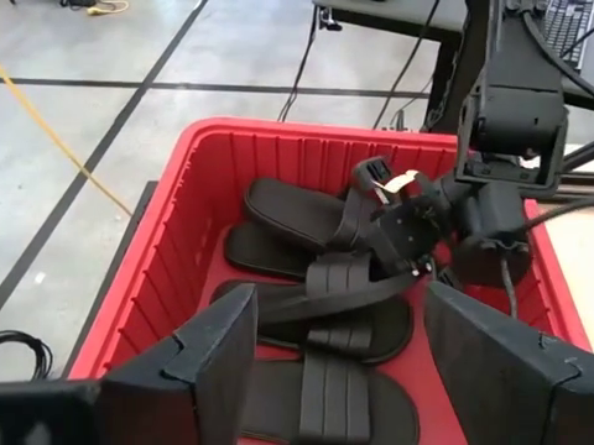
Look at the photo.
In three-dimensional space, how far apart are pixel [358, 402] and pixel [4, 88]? Around 324.7cm.
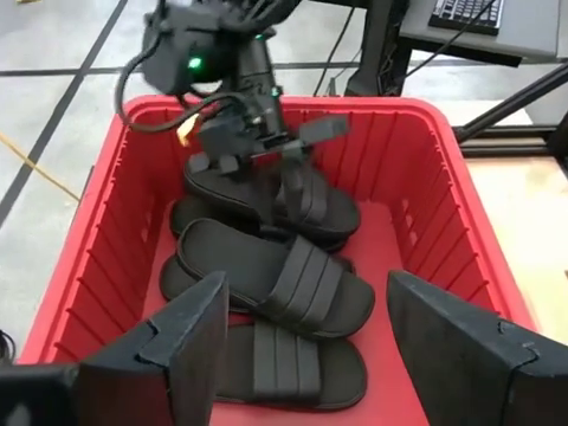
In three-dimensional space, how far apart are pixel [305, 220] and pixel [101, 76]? Around 249.1cm.
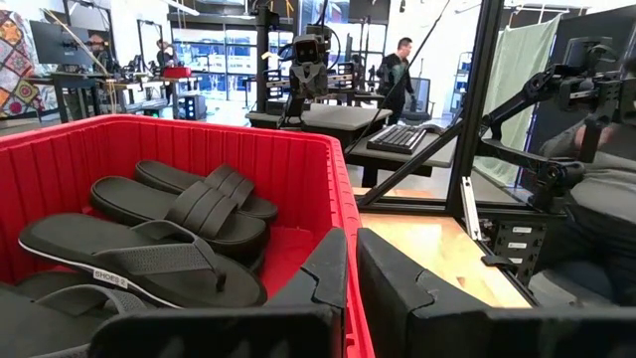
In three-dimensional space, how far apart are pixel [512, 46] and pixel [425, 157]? Around 365.7cm.
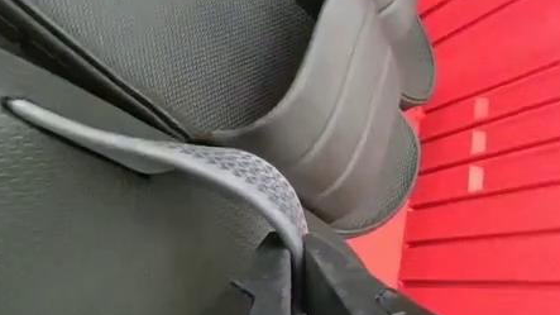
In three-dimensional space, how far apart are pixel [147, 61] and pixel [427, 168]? Around 27.2cm.
